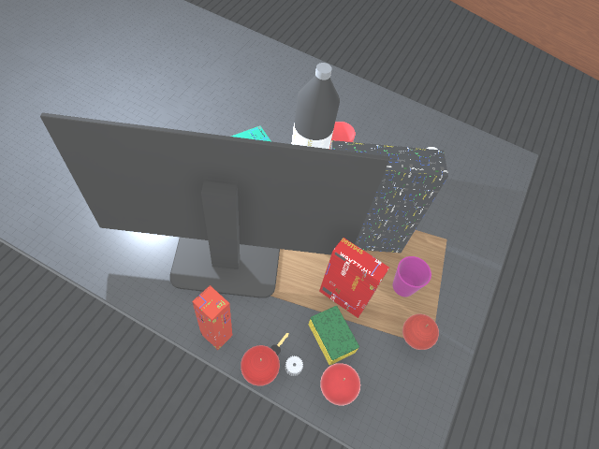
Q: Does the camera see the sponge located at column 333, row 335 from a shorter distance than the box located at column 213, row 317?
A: no
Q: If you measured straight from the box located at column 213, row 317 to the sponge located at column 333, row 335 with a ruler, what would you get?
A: 25.6cm
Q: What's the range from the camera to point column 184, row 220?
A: 86.4cm
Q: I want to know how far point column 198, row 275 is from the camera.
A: 95.2cm
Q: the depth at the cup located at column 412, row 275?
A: 99.0cm
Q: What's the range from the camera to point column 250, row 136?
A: 108.5cm
